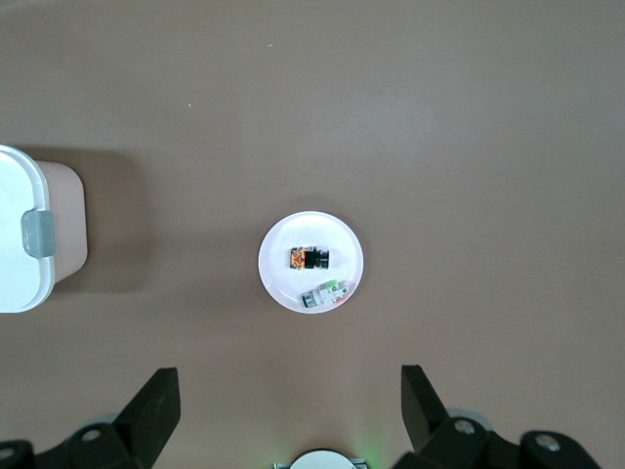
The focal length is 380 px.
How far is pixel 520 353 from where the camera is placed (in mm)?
711

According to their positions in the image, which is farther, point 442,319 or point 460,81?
point 442,319

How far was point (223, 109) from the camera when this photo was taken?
25.18 inches

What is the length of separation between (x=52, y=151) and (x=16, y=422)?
537 mm

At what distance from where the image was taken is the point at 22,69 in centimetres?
63.0

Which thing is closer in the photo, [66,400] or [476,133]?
[476,133]

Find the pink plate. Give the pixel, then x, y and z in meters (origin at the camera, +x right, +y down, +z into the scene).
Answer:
(337, 239), at (0.040, 0.007, 0.672)

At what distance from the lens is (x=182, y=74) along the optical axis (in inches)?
24.81

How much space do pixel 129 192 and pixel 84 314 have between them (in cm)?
24.8

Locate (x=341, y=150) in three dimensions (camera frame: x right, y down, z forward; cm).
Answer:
(4.6, -14.6, 65.0)

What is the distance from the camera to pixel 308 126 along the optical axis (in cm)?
64.3

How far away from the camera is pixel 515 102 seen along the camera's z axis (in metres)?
0.635

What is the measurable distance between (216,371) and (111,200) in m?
0.368

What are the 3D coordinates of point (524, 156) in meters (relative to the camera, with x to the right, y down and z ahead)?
(0.365, -0.137, 0.650)

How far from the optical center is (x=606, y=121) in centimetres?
63.9

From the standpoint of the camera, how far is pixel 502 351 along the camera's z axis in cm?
71.0

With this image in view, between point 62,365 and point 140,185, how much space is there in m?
0.388

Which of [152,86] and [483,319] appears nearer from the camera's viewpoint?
[152,86]
